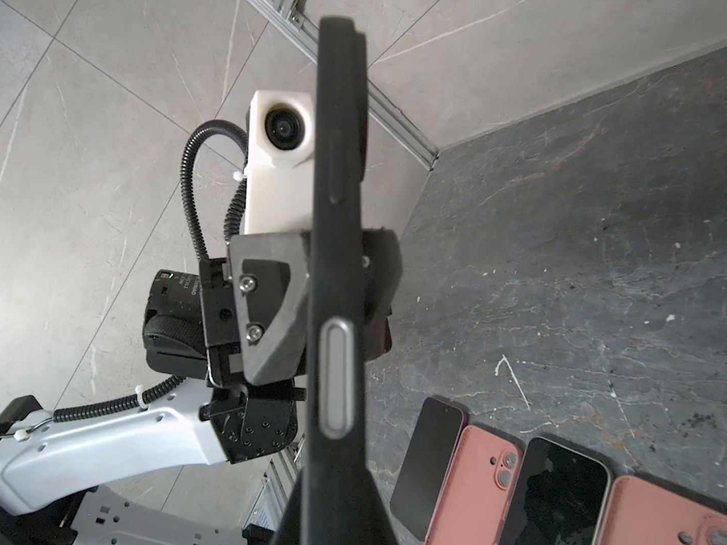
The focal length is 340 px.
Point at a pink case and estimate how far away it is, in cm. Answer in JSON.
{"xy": [472, 505], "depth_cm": 36.1}
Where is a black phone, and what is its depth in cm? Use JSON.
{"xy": [442, 420], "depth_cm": 43.7}
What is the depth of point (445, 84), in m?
0.637
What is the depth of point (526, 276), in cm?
43.7
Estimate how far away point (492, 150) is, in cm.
61.4
